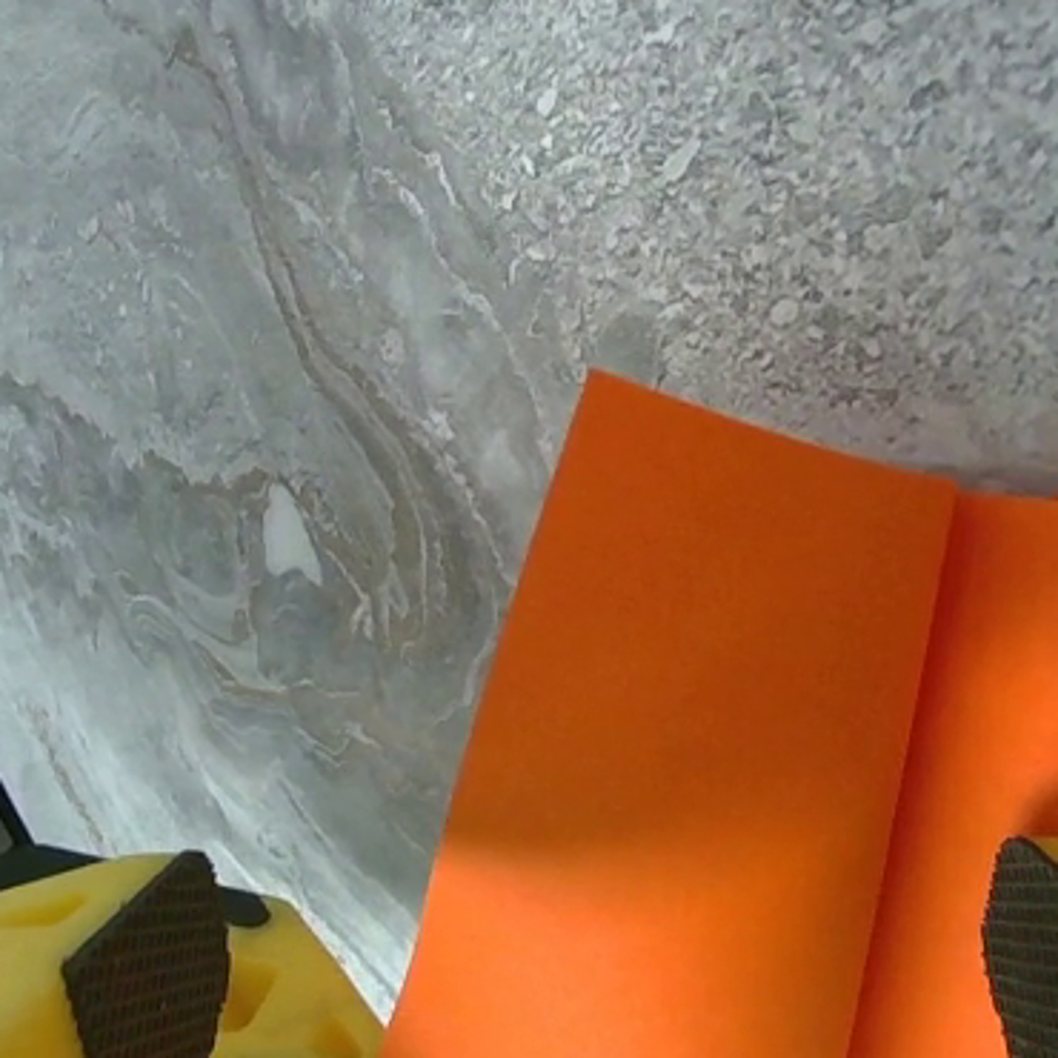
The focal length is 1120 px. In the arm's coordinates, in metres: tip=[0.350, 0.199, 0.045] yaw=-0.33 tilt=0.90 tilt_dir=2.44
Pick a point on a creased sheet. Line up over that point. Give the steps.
Creased sheet: at (819, 733)
Where the gripper would land: (605, 898)
Gap right in the picture ≈ 0.011 m
Gap up in the picture ≈ 0.014 m
Picture right, in the arm's axes = (cos(yaw), sin(yaw)) = (cos(-0.33), sin(-0.33)) = (0.946, -0.324)
Picture up, in the arm's axes = (-sin(yaw), cos(yaw)) = (0.324, 0.946)
Move = gap right · picture right + gap up · picture up = 0.011 · (0.946, -0.324) + 0.014 · (0.324, 0.946) = (0.015, 0.010) m
Target = tip + move = (0.350, 0.199) + (0.015, 0.010) = (0.365, 0.209) m
Distance to move = √(0.015² + 0.010²) = 0.018 m
Lined up before the move (within 0.02 m)? 0.018 < 0.02, so yes
